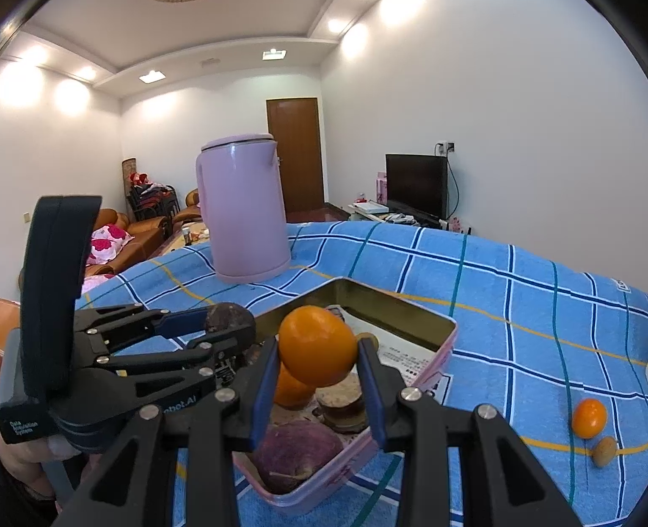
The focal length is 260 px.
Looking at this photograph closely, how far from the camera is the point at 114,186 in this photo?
3.016 meters

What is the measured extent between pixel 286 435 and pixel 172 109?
4876mm

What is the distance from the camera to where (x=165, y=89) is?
3089mm

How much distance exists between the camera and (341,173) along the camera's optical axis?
369.7 centimetres

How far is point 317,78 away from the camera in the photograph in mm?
3757

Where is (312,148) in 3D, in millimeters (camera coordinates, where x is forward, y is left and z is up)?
(4178, 193, 1987)

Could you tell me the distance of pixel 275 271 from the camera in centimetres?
41.4

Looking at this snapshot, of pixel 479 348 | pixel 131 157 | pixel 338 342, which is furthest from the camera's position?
pixel 131 157

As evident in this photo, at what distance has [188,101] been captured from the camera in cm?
331.2

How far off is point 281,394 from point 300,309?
0.094 meters

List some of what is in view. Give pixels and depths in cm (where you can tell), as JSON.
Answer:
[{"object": "purple fruit", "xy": [296, 454], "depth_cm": 10.4}, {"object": "orange", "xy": [318, 345], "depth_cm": 10.3}, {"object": "small brown fruit", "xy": [605, 450]}]

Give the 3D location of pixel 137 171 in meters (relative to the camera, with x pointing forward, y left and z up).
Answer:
(3.412, 3.172, 1.643)

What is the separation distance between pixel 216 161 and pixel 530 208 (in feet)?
4.818

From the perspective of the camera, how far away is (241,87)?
350.2 cm

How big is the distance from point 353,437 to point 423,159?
6.286 ft

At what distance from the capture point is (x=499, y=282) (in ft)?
0.976

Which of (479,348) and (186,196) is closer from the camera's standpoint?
(479,348)

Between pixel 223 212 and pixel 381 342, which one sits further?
pixel 223 212
